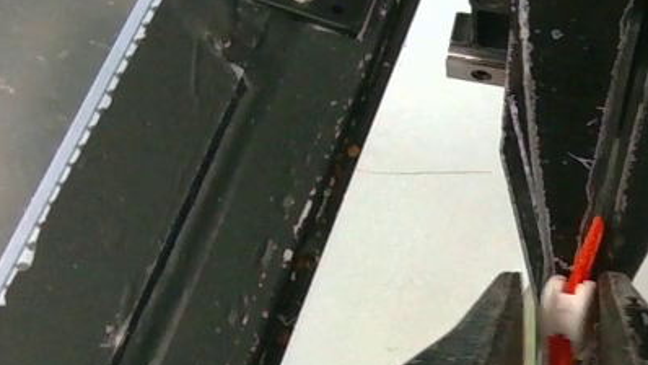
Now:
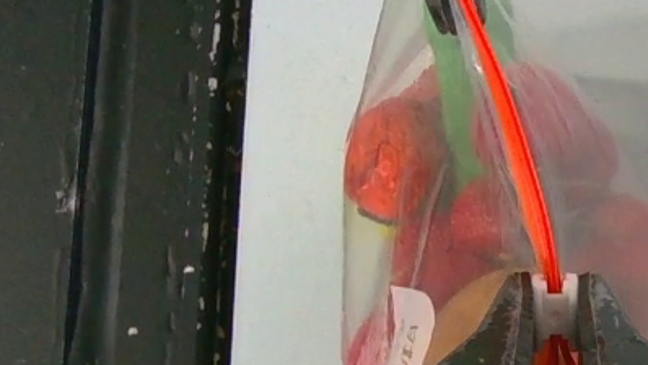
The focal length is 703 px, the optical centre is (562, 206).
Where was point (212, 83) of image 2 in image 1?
[287, 255]
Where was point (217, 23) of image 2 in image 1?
[310, 200]
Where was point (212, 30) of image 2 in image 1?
[304, 205]
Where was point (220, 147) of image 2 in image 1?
[274, 315]
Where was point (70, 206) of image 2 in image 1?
[116, 341]
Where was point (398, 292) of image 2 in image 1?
out of view
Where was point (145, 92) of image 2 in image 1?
[224, 247]
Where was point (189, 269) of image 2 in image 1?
out of view
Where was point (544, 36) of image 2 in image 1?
hidden
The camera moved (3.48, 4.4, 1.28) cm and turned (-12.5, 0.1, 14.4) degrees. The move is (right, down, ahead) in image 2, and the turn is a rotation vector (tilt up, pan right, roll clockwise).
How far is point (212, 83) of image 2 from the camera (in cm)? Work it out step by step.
In image 1: (287, 255)
Lens distortion: small
Corrected for the turn = (287, 255) rotated by (12.5, -0.1, -14.4) degrees = (288, 170)
Parallax in y = 170 − 83 = 87 px
Pixels from centre = 170 − 206 = -36 px
Depth = (focal length × move down − pixels from centre × move ahead) ÷ parallax = (703 × 4.4 − (-36) × 1.28) ÷ 87 = (3093.2 − (-46.08)) ÷ 87 = 3139.28 ÷ 87 = 36.1 cm
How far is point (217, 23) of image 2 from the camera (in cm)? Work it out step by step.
In image 1: (310, 200)
Lens distortion: small
Corrected for the turn = (310, 200) rotated by (12.5, -0.1, -14.4) degrees = (292, 111)
Parallax in y = 111 − 23 = 88 px
Pixels from centre = 111 − 206 = -95 px
Depth = (focal length × move down − pixels from centre × move ahead) ÷ parallax = (703 × 4.4 − (-95) × 1.28) ÷ 88 = (3093.2 − (-121.6)) ÷ 88 = 3214.8 ÷ 88 = 36.5 cm
